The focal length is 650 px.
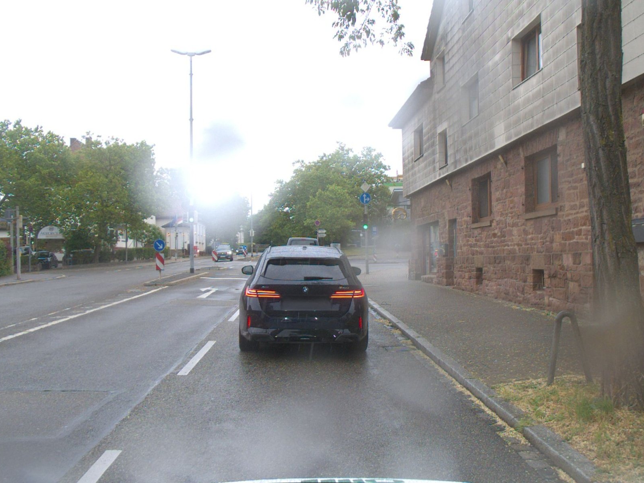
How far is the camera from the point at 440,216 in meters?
22.1

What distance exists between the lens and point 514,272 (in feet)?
49.5

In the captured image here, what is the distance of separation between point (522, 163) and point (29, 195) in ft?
159

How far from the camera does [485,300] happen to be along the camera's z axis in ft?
52.3

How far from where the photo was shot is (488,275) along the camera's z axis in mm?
16979

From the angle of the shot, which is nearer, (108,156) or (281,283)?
(281,283)

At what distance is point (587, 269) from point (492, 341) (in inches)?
114

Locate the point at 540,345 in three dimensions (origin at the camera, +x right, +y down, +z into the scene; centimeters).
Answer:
(305, 139, 909)

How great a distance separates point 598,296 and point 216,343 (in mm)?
6583

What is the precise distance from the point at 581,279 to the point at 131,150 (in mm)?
49802

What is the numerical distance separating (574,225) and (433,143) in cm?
1005

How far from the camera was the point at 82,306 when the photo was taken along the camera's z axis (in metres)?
15.5

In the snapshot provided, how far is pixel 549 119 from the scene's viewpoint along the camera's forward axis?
41.6ft

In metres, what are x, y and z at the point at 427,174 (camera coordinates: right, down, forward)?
(3.70, -2.23, 22.79)

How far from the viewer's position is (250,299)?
28.1 ft

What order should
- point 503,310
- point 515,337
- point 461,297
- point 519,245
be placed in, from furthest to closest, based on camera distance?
point 461,297
point 519,245
point 503,310
point 515,337

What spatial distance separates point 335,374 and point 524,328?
13.4 feet

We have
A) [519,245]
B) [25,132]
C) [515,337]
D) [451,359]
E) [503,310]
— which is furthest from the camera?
[25,132]

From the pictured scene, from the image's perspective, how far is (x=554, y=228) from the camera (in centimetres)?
1314

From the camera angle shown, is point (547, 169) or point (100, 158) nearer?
point (547, 169)

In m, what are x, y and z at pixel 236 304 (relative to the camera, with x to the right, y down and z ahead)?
(-1.12, 0.80, 8.55)

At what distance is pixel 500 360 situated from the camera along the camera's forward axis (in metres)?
8.20

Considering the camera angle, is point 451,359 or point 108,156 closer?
point 451,359
